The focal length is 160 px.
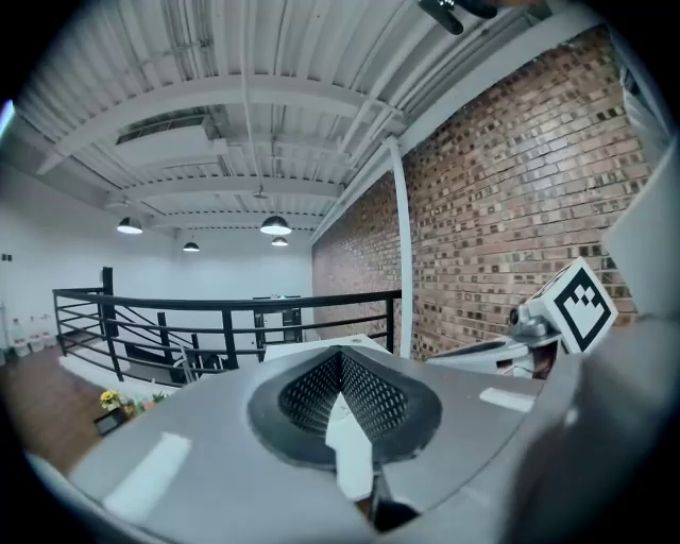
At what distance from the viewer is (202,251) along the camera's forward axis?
188.42 inches

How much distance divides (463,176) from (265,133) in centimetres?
225.4

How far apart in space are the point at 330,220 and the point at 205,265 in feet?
15.91

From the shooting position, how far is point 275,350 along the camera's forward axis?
77.3 centimetres

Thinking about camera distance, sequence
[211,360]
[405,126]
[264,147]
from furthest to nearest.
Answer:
[211,360] → [264,147] → [405,126]

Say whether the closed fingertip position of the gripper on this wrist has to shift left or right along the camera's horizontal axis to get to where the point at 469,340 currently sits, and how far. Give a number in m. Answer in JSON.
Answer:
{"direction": "right", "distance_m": 0.885}

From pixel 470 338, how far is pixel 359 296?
36.02 inches

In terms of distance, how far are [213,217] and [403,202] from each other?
5176 mm

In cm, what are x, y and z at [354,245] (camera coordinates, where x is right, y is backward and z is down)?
(22.9, -274.8, -42.1)

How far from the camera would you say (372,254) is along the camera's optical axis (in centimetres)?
217.8

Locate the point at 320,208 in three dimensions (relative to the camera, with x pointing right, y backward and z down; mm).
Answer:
(-611, -4539, -1815)

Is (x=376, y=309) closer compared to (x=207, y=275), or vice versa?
(x=376, y=309)

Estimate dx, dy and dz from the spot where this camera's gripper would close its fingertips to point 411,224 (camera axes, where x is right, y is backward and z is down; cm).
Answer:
(67.5, -134.2, -49.5)

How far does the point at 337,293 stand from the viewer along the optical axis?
363.6 cm

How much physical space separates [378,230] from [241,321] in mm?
6237

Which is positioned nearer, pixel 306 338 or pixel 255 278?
pixel 255 278

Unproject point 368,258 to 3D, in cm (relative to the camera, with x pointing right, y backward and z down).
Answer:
(38.9, -228.4, -16.6)

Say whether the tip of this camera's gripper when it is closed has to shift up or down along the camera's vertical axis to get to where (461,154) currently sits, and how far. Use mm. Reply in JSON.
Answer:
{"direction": "up", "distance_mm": 909}

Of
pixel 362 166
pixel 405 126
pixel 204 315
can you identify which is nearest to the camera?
pixel 405 126

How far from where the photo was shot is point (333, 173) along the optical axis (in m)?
2.77

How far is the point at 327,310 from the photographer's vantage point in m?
4.43

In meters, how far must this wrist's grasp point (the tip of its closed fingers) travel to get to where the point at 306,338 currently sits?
7.31

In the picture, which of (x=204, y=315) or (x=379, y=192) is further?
(x=204, y=315)

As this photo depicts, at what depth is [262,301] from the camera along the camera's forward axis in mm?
1127

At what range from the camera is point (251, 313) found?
229.09 inches

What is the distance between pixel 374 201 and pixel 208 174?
3028 mm

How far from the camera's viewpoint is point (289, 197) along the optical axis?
369.6cm
